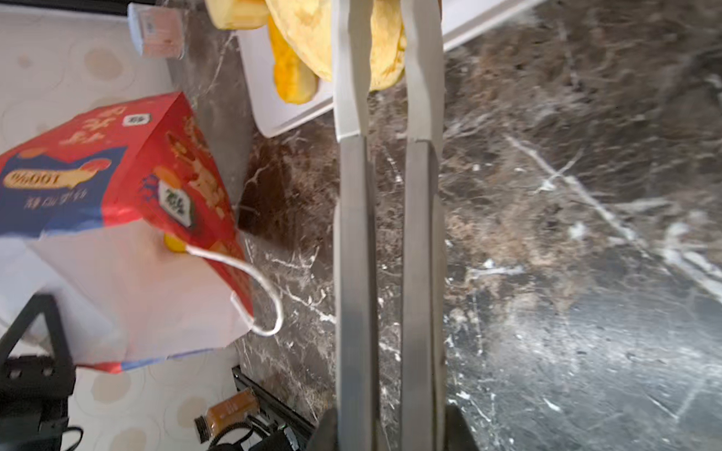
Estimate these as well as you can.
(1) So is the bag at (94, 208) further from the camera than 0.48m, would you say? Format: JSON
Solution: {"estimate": false}
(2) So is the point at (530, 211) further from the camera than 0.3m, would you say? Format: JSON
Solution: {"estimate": false}
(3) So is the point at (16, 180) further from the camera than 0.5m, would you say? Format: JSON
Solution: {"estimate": false}
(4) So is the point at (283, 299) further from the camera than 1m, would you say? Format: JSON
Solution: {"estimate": false}
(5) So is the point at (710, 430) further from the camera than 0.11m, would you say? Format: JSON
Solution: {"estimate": true}
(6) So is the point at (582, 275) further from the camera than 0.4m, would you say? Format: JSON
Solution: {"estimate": false}
